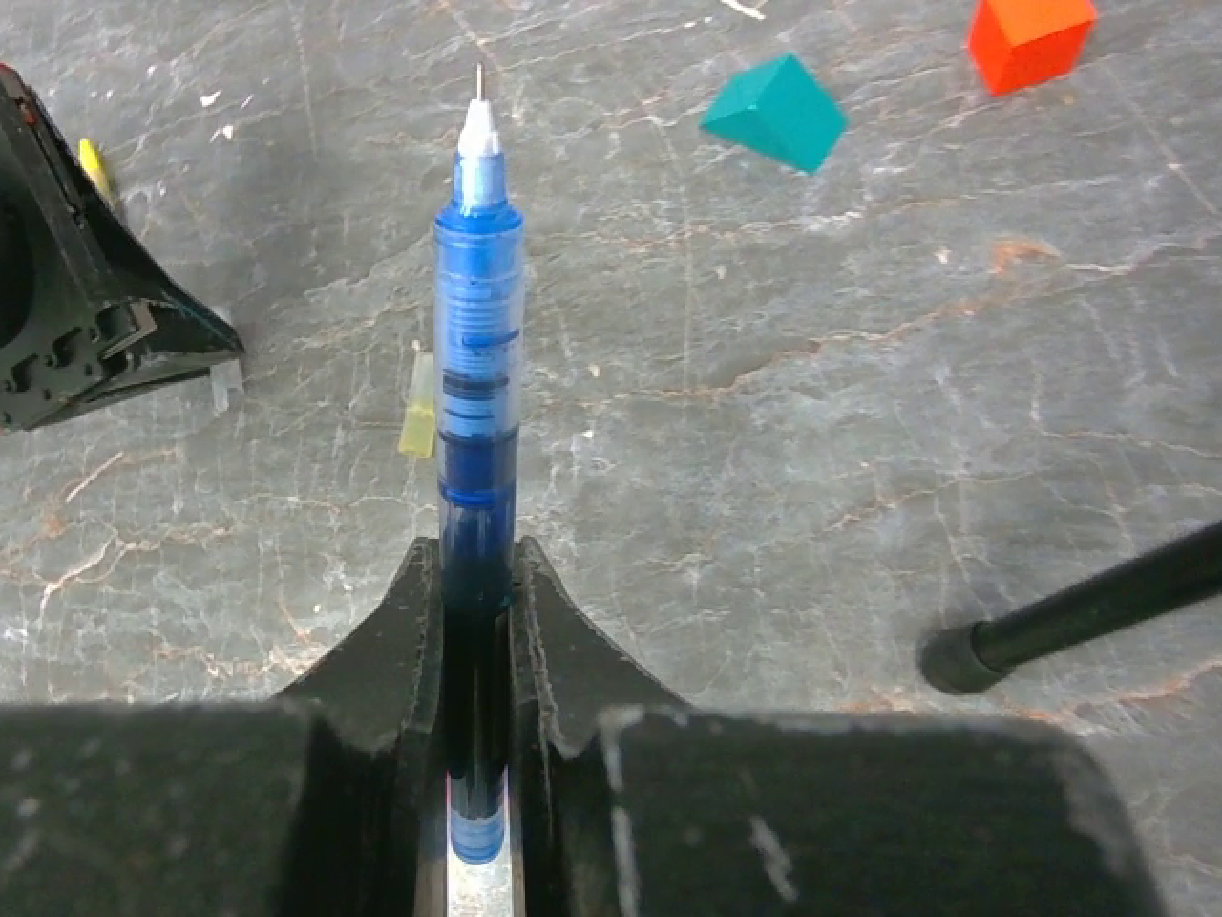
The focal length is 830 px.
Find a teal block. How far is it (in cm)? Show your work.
Position in the image: (772, 113)
Endpoints: (731, 80), (831, 147)
Apparent span = √((831 − 731)² + (147 − 80)²) = 120 px
Physical span ≈ 4.5 cm
Distance = focal length × physical span / apparent span = 830 × 4.5 / 120 = 31.1 cm
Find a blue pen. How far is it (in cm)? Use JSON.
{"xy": [480, 220], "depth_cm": 8.1}
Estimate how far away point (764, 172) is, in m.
0.303
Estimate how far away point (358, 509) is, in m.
0.316
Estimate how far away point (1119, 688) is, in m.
0.231
